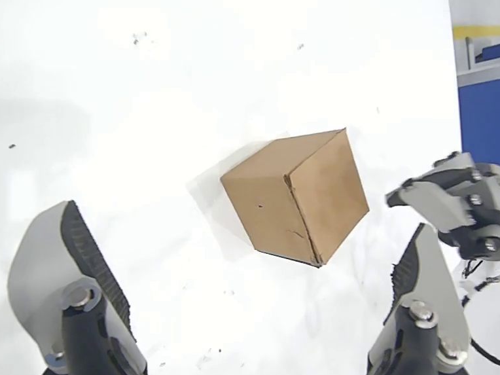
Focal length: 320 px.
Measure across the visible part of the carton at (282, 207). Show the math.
Real size ≈ 11.2 cm
Opposite edges: (239, 221), (361, 183)
Size in pixels = √((361 − 239)² + (221 − 183)²) = 128 px
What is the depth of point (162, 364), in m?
0.254
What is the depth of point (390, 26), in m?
0.436
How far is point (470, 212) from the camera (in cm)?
21.8
